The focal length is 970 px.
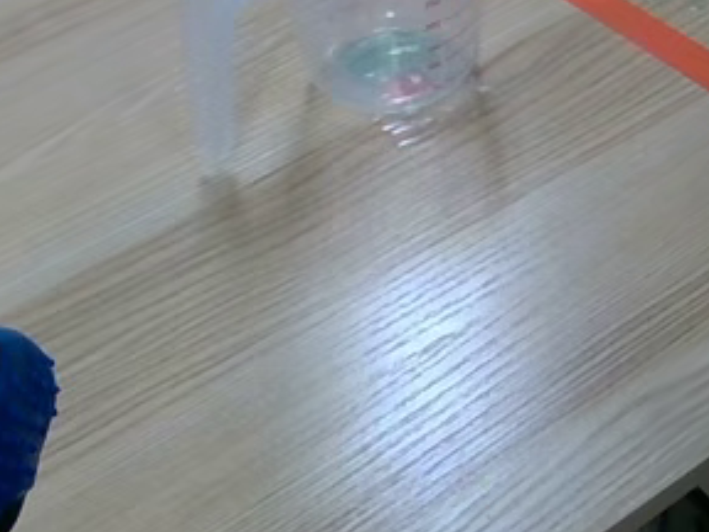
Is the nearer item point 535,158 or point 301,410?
point 301,410

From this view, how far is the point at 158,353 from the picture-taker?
0.347m

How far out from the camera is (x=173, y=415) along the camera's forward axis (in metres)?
0.329

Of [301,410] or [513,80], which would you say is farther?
[513,80]

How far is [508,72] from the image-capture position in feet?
1.402

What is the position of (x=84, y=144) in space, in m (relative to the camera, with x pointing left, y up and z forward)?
(0.119, 0.054, 0.431)

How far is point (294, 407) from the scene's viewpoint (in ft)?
1.065

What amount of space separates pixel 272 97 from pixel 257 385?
15.5cm

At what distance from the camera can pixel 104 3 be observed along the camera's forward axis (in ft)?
1.655

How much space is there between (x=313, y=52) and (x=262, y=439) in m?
0.170

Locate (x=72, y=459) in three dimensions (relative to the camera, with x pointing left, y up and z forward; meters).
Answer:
(0.095, -0.065, 0.321)

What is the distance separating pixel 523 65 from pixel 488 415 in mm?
181

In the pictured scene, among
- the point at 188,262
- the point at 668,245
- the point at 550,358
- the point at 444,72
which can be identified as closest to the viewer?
the point at 550,358

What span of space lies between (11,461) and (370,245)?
273mm

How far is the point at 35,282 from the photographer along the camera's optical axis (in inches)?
14.90

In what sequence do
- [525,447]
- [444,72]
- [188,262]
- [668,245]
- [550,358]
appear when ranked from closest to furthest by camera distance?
1. [525,447]
2. [550,358]
3. [668,245]
4. [188,262]
5. [444,72]

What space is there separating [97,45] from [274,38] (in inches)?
3.55

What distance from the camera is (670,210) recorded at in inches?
14.30

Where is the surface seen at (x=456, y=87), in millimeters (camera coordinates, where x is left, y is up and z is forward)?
(-43, 76, 419)

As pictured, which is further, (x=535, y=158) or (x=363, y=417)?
(x=535, y=158)

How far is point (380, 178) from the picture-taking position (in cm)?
39.3

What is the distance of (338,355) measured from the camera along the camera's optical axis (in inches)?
13.25

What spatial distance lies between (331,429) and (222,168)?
0.139 m
